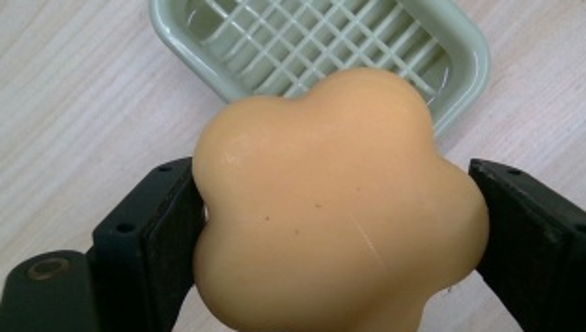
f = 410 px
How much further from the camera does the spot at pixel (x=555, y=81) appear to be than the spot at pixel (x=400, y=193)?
~4.0 inches.
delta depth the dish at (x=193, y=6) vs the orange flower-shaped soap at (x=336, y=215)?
~3.6 inches.
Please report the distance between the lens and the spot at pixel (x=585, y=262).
~2.7 inches.
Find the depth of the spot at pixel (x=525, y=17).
~7.2 inches.
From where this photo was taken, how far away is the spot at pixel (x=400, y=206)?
~3.1 inches.
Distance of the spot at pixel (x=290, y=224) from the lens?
~3.1 inches.
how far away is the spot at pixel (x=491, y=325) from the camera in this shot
~7.4 inches.
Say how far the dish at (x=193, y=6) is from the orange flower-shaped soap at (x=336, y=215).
~5.1 inches.
